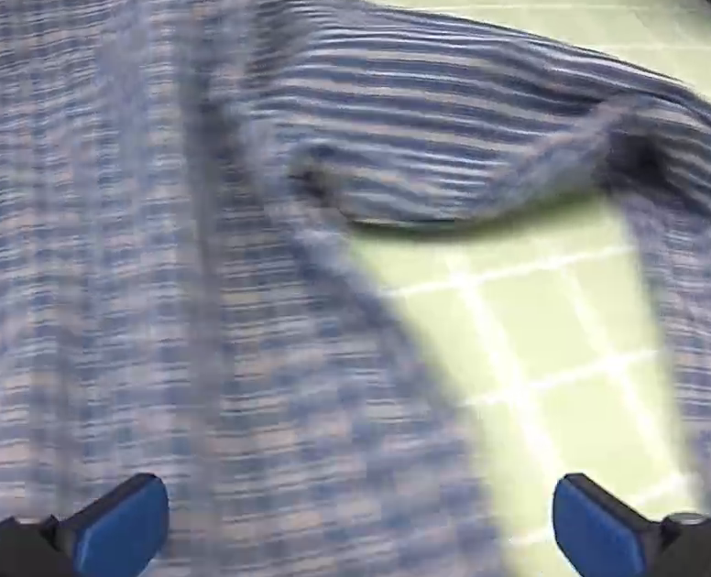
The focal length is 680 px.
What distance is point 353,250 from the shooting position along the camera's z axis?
0.246 m

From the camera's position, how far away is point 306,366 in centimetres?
21.3

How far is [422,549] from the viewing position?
0.584ft

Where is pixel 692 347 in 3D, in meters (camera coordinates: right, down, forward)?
(0.122, 0.021, 0.228)

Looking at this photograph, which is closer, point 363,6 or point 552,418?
point 552,418

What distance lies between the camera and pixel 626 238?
26.2 centimetres

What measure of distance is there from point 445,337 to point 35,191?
17.1 cm

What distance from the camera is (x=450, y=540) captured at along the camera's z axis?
0.178 metres

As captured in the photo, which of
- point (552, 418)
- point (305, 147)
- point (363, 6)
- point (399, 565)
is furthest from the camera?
point (363, 6)

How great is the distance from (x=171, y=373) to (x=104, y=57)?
18.2 centimetres

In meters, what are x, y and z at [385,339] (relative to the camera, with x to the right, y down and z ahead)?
(0.009, 0.016, 0.215)

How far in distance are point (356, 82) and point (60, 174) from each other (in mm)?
129

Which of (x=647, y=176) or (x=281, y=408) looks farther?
(x=647, y=176)

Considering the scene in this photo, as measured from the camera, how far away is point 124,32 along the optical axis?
1.014 feet

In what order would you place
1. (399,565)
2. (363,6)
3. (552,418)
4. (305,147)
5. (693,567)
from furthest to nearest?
(363,6) > (305,147) > (552,418) > (399,565) > (693,567)

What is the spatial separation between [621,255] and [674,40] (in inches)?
8.18

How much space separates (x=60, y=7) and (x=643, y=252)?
30.6cm

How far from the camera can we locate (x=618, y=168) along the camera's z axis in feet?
0.894

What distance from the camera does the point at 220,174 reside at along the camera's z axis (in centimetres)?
25.7

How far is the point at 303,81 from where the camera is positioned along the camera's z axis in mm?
283

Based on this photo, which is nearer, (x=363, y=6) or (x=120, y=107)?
(x=120, y=107)

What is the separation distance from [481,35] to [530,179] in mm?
80

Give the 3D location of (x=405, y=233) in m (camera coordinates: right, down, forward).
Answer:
(0.018, -0.021, 0.254)
